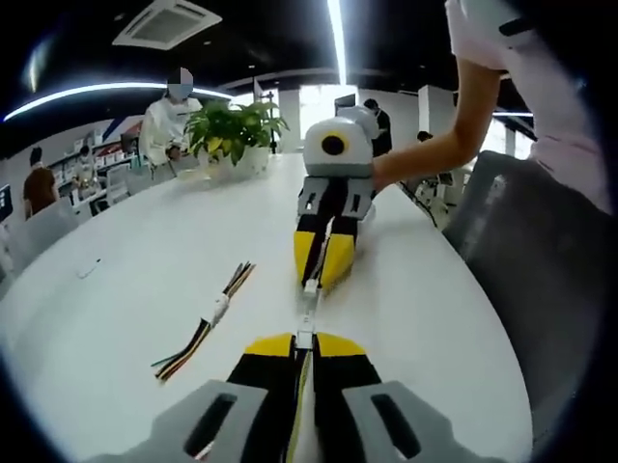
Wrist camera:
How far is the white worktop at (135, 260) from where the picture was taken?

~9.3 inches.

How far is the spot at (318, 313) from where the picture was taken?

~6.6 inches.

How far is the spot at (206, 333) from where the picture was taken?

~5.6 inches.

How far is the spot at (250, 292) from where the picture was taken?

~7.5 inches.

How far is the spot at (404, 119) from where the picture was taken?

~159.2 inches.

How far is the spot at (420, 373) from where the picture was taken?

~4.1 inches.

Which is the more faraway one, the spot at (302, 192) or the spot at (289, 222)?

The spot at (289, 222).

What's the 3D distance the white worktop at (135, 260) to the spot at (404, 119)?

~218.8 inches.

